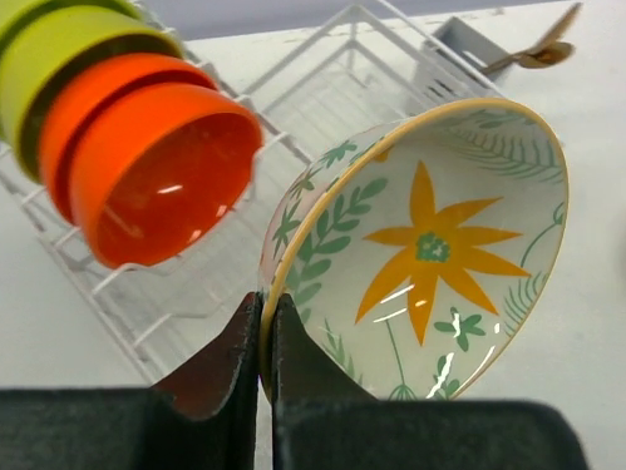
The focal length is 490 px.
**how far away is the point at (107,57) from the white dish rack at (336,79)
(in centimetres) Leave out the unit.**
40.4

**Estimate the camera's range to the point at (438,286). (in centimetres) Leave out the unit.**
20.5

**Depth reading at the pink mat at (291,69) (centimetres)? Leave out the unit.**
can't see any pink mat

**Locate a cream bowl and estimate the distance from the camera (centimetres).**
(422,268), 20.5 cm

